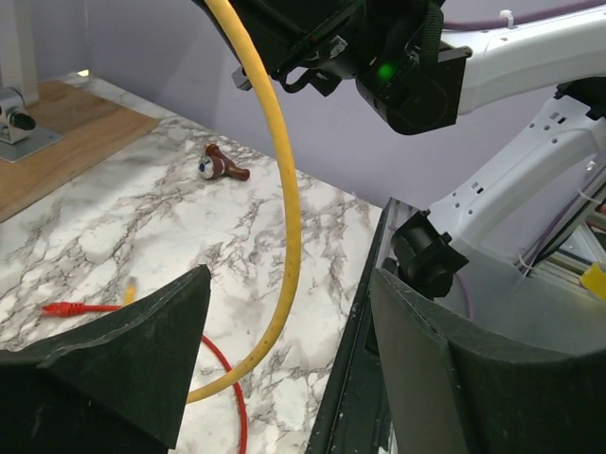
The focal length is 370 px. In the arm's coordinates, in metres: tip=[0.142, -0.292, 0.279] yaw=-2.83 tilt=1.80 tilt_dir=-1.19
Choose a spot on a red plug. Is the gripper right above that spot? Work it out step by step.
Red plug: pixel (55, 309)
Spot straight below the gripper: (289, 278)
Gap right in the image ≈ -0.183 m
Gap up in the image ≈ 0.145 m (measured in the arm's xy plane; from this camera angle, the point appears below the landing spot)
Image right, in the arm's axes = (cos(yaw), sin(yaw)) = (cos(-2.83), sin(-2.83)) = (-0.952, -0.307)
Image up, in the arm's axes = (-sin(yaw), cos(yaw)) = (0.307, -0.952)
Move = gap right * image right + gap up * image up = -0.183 * (-0.952, -0.307) + 0.145 * (0.307, -0.952) = (0.219, -0.082) m
Goal = tip + move = (0.142, -0.292) + (0.219, -0.082) = (0.361, -0.374) m
Length of the move = sqrt(0.219^2 + (-0.082)^2) = 0.234 m
Lined up (within 0.02 m)? 0.234 >= 0.02, so no
